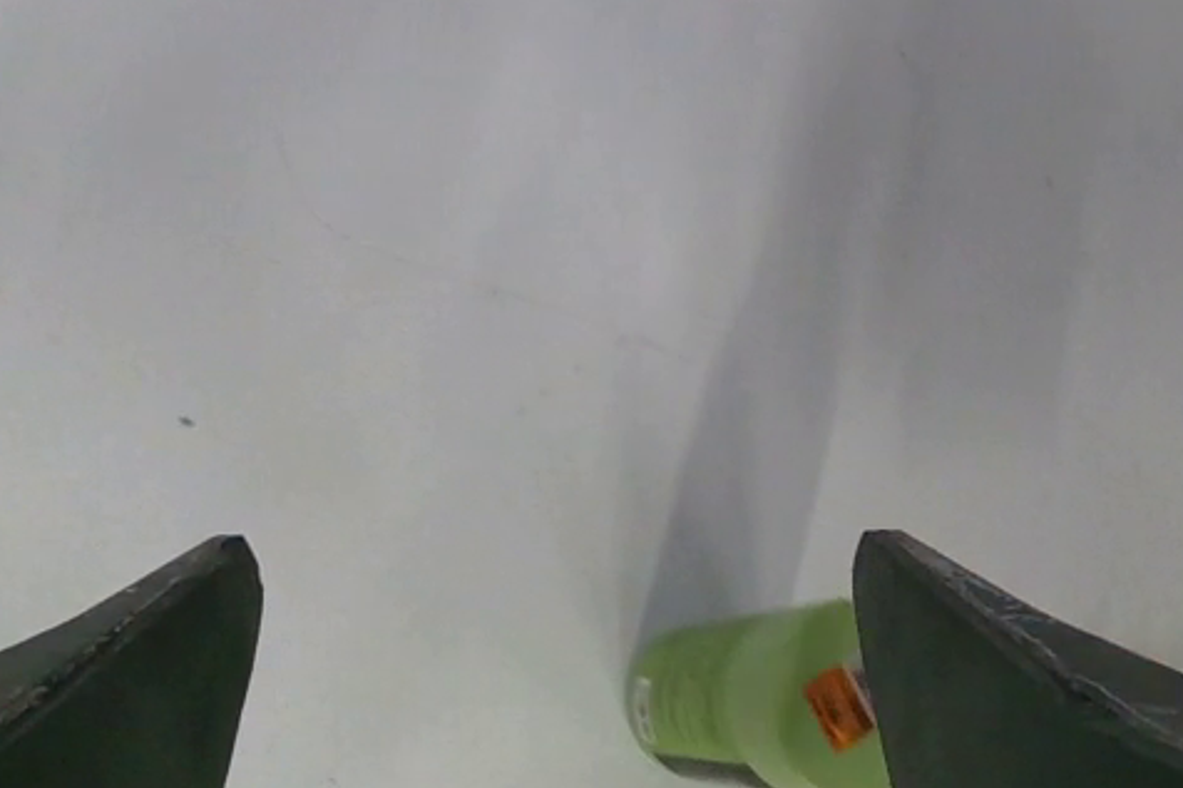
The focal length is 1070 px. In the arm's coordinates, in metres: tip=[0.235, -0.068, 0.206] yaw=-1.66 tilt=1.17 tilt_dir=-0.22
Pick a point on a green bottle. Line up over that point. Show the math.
Green bottle: at (746, 689)
Going straight down, the gripper lands at: (386, 663)
Offset right in the image ≈ 0.082 m
Offset up in the image ≈ -0.012 m
Image right, in the arm's axes = (cos(yaw), sin(yaw)) = (cos(-1.66), sin(-1.66)) = (-0.089, -0.996)
Image up, in the arm's axes = (-sin(yaw), cos(yaw)) = (0.996, -0.089)
Move = offset right × image right + offset up × image up = 0.082 × (-0.089, -0.996) + (-0.012) × (0.996, -0.089) = (-0.019, -0.081) m
Target = tip + move = (0.235, -0.068) + (-0.019, -0.081) = (0.216, -0.149) m
Length of the move = √((-0.019)² + (-0.081)²) = 0.083 m
Lined up before the move (within 0.02 m)? 0.083 ≥ 0.02, so no
